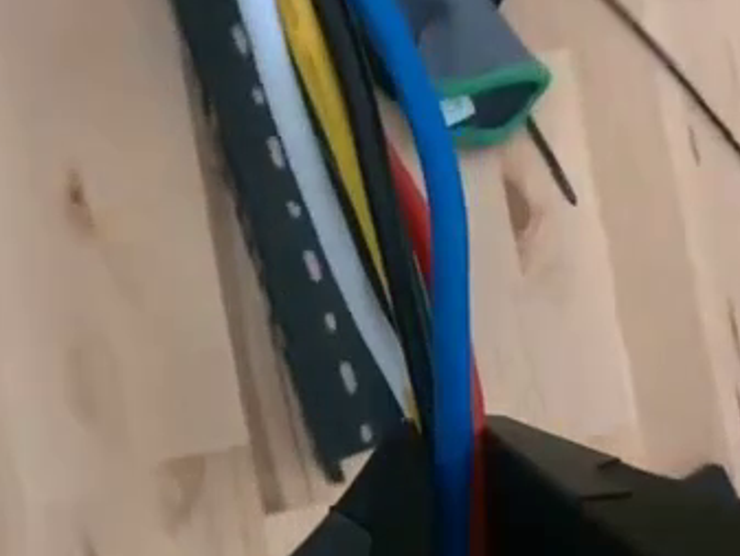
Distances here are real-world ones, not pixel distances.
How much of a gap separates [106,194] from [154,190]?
0.76 inches

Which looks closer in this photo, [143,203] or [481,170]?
[143,203]

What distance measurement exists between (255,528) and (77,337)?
0.106 meters

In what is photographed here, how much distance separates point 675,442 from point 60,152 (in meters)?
0.300

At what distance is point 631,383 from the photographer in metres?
0.328

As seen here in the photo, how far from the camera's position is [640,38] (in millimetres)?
348

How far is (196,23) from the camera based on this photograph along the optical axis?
0.300 metres

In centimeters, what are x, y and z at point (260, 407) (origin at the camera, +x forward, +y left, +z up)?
(29.5, 4.6, -5.4)

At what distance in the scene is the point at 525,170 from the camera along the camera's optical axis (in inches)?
12.96

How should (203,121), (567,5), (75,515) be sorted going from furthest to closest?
(567,5) > (203,121) > (75,515)

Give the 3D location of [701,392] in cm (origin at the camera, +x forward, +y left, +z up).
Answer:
(33.5, -15.8, -5.5)

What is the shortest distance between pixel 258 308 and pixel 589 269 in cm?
15.3

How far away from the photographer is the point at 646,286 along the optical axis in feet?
1.099

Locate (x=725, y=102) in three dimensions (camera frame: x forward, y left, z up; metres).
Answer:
(0.354, -0.175, 0.086)

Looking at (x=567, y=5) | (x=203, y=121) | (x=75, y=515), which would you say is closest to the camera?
(x=75, y=515)

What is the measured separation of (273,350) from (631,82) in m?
0.211

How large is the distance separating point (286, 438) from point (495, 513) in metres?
0.216

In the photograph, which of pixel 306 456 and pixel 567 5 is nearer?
pixel 306 456

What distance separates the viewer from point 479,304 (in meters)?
0.318

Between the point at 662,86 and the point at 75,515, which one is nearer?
the point at 75,515

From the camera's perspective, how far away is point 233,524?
288 millimetres

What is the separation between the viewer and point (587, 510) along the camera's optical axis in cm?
6.4

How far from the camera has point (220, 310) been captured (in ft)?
0.972
